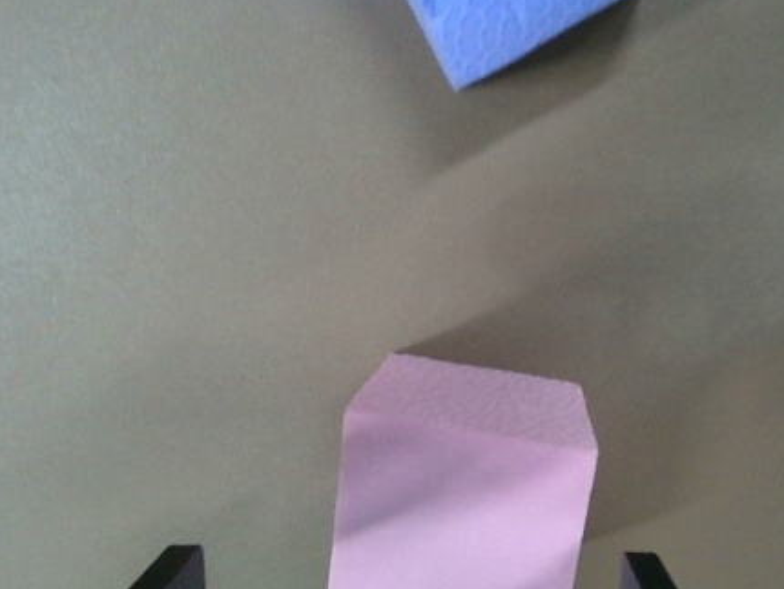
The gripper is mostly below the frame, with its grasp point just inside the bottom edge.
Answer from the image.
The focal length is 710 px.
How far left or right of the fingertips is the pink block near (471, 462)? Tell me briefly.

0.013 meters to the right, roughly.

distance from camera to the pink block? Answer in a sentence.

Its depth is about 0.160 meters.

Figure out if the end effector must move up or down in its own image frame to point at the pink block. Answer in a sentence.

It has to go up to point at the pink block.

